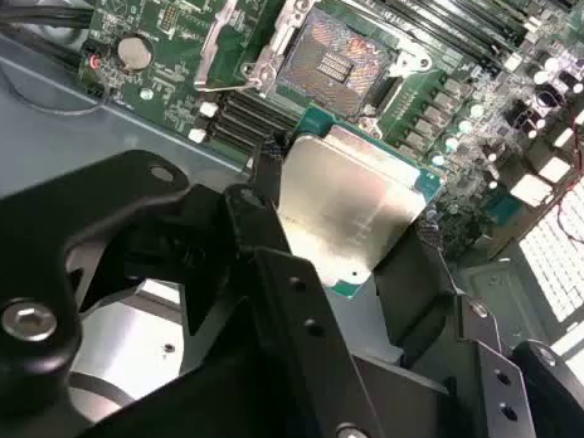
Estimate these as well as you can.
I'd like the distance from the camera to point <334, 376>. I need it in m. No need to be exact.
approximately 0.07 metres

I'd like the distance from the camera to point <217, 428>. I need it in m. No need to be exact.
approximately 0.07 metres

I'd like the distance from the camera to point <507, 47>. I need it in m. No need to be exact.
approximately 0.29 metres

I'd like the distance from the camera to point <252, 306>. I need it in m. No need to be exact.
approximately 0.09 metres

I'd like the distance from the camera to point <524, 47>. I need it in m. No need to be exact.
approximately 0.28 metres

I'd like the distance from the camera to point <276, 246>. I need it in m. No need to be exact.
approximately 0.10 metres

what depth is point <485, 126> at
I need it in m. No need to be exact.
approximately 0.33 metres

